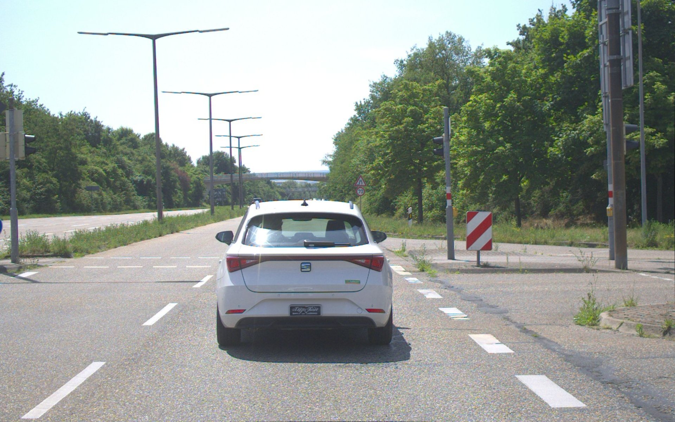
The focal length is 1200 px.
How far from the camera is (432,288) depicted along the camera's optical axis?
19361 millimetres

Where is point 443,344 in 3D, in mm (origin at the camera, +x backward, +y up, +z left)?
(-12238, -1386, -1102)

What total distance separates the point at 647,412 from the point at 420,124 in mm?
48319

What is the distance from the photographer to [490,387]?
31.1 feet

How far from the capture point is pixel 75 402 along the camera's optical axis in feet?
29.1

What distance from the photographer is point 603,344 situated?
12110 millimetres

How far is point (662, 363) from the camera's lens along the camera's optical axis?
1062 centimetres

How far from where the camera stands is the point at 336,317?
10767 mm

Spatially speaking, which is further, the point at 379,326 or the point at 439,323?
the point at 439,323

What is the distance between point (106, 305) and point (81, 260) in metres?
11.8

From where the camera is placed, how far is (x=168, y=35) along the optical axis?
54.6 meters

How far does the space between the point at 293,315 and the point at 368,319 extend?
2.22ft

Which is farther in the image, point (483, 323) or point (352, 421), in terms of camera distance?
point (483, 323)

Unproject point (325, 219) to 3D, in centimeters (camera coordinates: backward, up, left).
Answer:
(-1116, -12, 9)

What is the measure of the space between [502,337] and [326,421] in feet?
16.6

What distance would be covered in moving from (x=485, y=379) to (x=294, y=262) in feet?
6.65

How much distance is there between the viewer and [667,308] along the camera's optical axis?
48.8 feet

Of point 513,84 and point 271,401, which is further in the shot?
point 513,84

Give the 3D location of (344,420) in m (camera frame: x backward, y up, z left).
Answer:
(-8.10, -1.43, -0.06)

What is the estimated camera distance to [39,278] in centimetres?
2172

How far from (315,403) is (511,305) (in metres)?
8.08

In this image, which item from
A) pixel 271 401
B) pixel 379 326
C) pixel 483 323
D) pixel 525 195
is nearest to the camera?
pixel 271 401

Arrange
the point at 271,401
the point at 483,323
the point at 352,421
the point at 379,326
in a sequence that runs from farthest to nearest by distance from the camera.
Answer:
the point at 483,323, the point at 379,326, the point at 271,401, the point at 352,421
